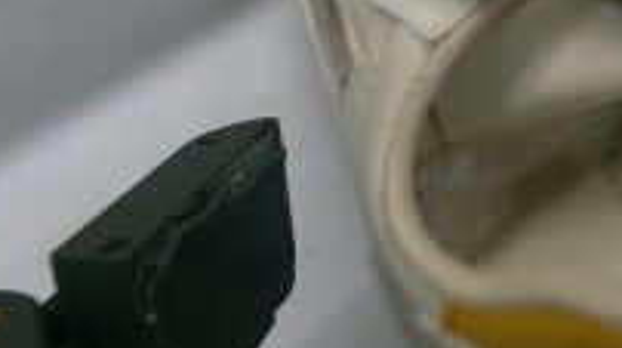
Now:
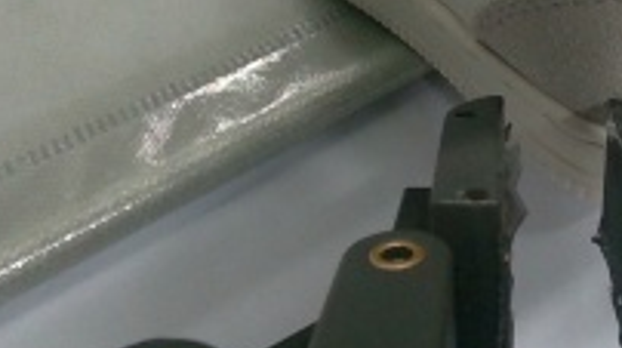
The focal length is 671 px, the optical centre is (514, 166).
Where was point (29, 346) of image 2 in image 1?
out of view
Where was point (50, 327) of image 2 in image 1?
out of view
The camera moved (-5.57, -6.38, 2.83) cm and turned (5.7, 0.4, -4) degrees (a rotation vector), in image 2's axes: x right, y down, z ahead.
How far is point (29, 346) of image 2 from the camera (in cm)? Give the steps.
Same point in image 1: out of view, so can't triangulate
Estimated depth ≈ 12.2 cm
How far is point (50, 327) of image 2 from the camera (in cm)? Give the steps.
Same point in image 1: out of view, so can't triangulate
Estimated depth ≈ 12.4 cm
